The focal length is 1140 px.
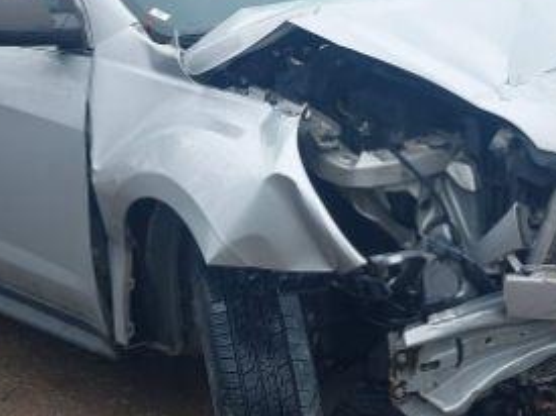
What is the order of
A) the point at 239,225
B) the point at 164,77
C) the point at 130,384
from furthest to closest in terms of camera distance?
the point at 130,384
the point at 164,77
the point at 239,225

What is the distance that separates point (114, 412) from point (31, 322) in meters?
0.45

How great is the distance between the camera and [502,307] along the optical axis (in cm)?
272

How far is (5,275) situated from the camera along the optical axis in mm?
3974

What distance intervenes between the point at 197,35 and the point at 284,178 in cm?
95

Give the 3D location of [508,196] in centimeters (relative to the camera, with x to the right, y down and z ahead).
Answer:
(58, -3, 286)

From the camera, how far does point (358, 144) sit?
292 cm

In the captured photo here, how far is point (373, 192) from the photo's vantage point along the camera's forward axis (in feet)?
9.39

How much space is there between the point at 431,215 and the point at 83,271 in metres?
1.20

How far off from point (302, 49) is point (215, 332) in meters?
0.81

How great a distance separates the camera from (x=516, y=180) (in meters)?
2.79

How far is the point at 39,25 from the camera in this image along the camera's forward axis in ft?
11.2

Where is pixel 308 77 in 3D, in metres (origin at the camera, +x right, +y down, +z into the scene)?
(0.08, -0.35, 3.05)

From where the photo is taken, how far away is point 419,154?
281 cm

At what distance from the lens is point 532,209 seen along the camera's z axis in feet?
9.24

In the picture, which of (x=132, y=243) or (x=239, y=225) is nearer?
(x=239, y=225)

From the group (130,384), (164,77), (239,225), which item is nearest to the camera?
(239,225)

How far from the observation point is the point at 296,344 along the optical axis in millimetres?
2911

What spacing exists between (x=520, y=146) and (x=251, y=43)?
749 mm

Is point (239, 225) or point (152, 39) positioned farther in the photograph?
point (152, 39)

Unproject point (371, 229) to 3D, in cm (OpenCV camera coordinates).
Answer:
(24, 5, 294)

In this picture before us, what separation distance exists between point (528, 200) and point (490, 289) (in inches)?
9.5
